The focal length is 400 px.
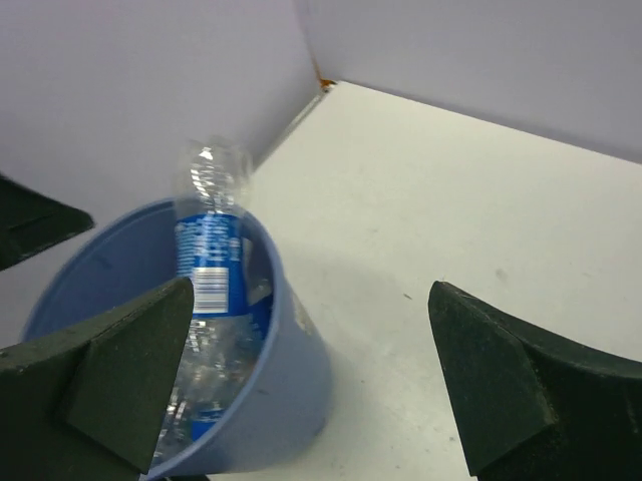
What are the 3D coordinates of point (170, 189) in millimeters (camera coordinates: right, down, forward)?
(-271, -90, 716)

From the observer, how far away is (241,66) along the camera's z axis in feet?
2.40

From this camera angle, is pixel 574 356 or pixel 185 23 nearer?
pixel 574 356

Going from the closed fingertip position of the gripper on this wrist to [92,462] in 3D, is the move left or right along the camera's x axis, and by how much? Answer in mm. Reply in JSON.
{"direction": "left", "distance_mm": 46}

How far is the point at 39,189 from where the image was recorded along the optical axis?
554mm

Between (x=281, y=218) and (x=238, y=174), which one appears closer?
(x=238, y=174)

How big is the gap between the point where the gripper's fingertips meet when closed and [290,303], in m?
0.18

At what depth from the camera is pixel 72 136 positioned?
1.835ft

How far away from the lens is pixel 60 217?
1.020 ft

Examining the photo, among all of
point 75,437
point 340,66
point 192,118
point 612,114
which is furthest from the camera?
point 340,66

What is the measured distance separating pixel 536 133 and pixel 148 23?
2.068ft

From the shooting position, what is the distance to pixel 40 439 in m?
0.07

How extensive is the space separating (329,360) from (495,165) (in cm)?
40.0

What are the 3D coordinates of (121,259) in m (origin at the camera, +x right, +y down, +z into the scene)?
(-0.205, 0.021, 0.409)

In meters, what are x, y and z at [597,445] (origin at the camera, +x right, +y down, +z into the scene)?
(0.045, 0.033, 0.063)

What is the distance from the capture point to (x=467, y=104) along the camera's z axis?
2.269 ft

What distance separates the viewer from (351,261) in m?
0.61

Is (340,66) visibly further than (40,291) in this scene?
Yes

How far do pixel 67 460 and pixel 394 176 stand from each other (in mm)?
641

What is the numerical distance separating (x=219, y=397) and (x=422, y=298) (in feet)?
1.06

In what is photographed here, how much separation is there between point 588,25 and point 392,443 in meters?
0.56

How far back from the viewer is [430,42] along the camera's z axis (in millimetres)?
641

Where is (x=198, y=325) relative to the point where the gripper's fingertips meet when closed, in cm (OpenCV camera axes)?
(-8.8, 4.6, 14.7)

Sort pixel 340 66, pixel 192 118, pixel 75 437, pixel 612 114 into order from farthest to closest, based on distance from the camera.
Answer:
1. pixel 340 66
2. pixel 192 118
3. pixel 612 114
4. pixel 75 437

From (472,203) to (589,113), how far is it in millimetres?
204

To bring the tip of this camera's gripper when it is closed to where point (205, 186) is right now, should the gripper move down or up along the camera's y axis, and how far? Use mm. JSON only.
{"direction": "up", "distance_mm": 61}

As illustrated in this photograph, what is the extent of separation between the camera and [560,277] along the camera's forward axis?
51.0cm
